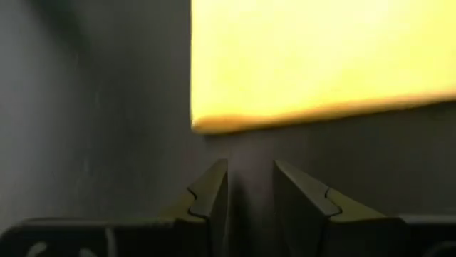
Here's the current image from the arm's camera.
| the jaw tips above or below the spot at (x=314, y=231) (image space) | above |
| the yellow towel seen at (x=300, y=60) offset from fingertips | right: 3 centimeters / up: 5 centimeters / forward: 4 centimeters |
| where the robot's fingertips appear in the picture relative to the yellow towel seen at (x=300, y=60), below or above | below |
